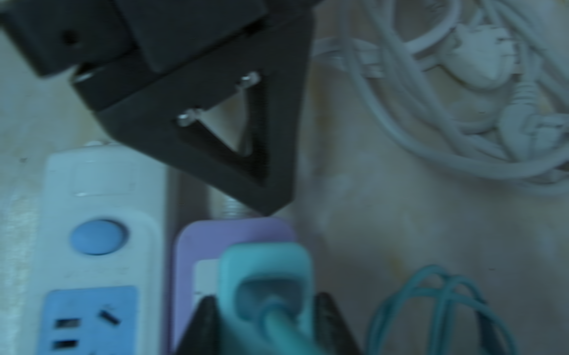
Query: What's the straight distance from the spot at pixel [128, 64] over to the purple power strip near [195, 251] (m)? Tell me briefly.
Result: Approximately 0.081 m.
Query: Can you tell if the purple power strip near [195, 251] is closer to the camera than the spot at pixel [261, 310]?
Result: No.
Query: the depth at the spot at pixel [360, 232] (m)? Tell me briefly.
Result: Somewhere near 0.179 m.
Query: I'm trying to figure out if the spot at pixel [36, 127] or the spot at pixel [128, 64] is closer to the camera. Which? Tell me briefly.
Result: The spot at pixel [128, 64], it seems.
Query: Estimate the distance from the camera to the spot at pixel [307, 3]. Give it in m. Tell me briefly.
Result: The camera is 0.082 m from the spot at pixel [307, 3].
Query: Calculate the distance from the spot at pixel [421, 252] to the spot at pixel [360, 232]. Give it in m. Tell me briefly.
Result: Just about 0.033 m.
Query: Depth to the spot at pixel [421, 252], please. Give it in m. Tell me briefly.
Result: Around 0.182 m.
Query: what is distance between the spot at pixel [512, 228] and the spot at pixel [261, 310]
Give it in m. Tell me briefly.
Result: About 0.170 m.
